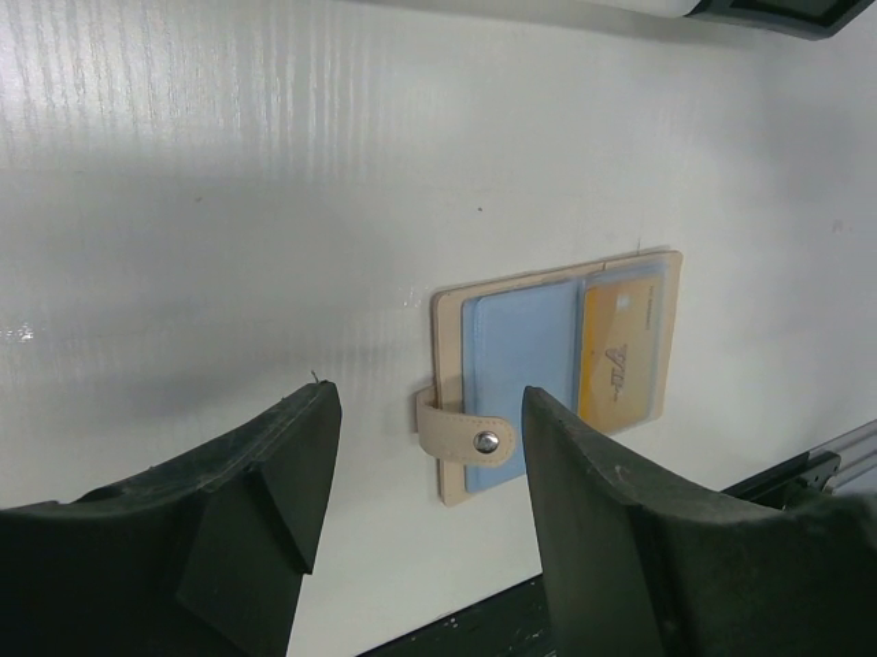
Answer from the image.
the light blue card at (517, 367) offset left or right of the jaws - 3.8 centimeters to the right.
the orange-yellow card at (624, 360) left/right from fingers - 10.1 centimeters to the right.
the light blue card at (517, 367) axial distance ahead of gripper - 6.5 centimeters.
forward fingertip travel left to the orange-yellow card at (624, 360) - 9.2 centimeters.
